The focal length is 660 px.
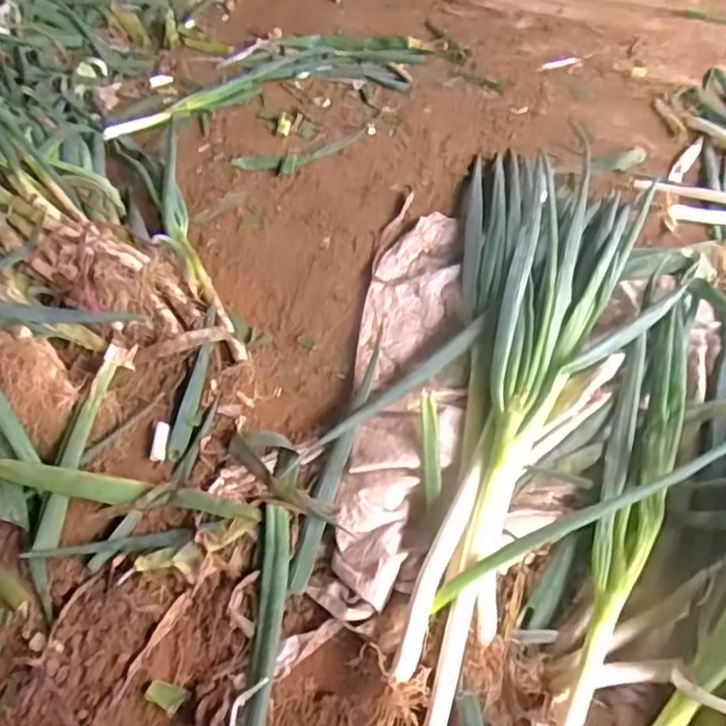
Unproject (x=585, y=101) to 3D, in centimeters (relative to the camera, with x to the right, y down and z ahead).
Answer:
(51.1, -60.1, 150.5)

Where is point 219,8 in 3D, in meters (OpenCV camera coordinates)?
(-0.461, -1.135, 2.099)

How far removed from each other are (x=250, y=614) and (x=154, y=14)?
6.258 ft

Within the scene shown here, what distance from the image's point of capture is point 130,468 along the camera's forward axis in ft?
3.032

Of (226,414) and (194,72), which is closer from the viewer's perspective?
(226,414)

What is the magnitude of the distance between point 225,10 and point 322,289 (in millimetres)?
1403

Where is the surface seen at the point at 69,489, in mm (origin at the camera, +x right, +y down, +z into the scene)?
(-388, 168, 867)

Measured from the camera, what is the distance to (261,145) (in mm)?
1509

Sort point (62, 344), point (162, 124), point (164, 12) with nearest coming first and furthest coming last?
point (62, 344), point (162, 124), point (164, 12)

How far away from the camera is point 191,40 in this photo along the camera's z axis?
6.287ft

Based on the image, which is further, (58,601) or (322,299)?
(322,299)

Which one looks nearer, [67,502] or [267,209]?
[67,502]

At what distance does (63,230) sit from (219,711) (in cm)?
77.8

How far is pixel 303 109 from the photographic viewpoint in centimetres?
158.8

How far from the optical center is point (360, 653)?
703mm

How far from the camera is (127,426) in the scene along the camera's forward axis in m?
0.967

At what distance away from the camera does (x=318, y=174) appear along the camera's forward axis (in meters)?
1.413

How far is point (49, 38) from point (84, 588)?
1.614 m

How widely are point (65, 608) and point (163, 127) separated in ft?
3.666

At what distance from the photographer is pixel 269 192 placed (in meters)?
1.381

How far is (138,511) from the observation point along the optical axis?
0.857 m

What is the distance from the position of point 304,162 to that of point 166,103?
1.656ft

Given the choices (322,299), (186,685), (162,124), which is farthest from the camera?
(162,124)
